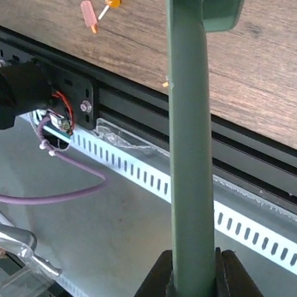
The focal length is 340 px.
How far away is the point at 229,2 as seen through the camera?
10.2 cm

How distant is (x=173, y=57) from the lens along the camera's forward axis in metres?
0.08

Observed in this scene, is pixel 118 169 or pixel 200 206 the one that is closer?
pixel 200 206

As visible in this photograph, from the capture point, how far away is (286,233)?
31.8cm

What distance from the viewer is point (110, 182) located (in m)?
0.48

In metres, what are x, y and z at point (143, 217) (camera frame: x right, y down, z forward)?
(-0.006, 0.094, 0.458)

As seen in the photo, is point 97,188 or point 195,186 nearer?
point 195,186

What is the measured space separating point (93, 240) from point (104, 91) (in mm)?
270

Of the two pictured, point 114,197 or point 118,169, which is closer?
point 118,169

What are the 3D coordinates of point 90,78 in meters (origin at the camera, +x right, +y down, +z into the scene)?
(-0.069, -0.085, 0.414)

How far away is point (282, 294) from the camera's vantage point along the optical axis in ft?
1.15

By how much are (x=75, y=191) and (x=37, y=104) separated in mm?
163

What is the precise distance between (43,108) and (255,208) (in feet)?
1.01

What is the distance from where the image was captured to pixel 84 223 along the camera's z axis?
56.7 cm

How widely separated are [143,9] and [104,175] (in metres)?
0.23

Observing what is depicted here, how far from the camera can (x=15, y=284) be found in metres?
0.69

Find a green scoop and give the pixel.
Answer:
(192,139)

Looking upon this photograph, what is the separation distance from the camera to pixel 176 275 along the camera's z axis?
0.237 feet
